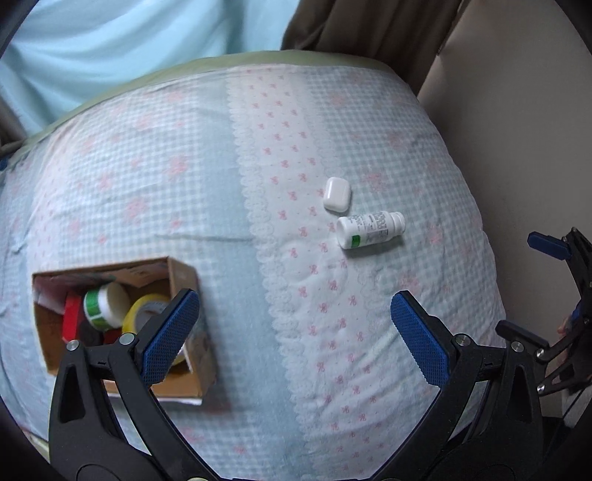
### Would you say the point at (x=397, y=213) is behind the point at (x=343, y=130), depth-wise, from the camera's view? (Y/N)
N.

### Which one's further back, the point at (x=124, y=355) or the point at (x=267, y=339)?
The point at (x=267, y=339).

### Estimate how far from the lens the point at (x=248, y=301) is.
Around 315 mm.

### Distance, the point at (x=124, y=355) to the point at (x=397, y=213)?
Around 374 mm.

### Is the point at (x=114, y=309) nearer to the point the photo was taken from than the point at (x=314, y=162)? (Y/N)
Y.

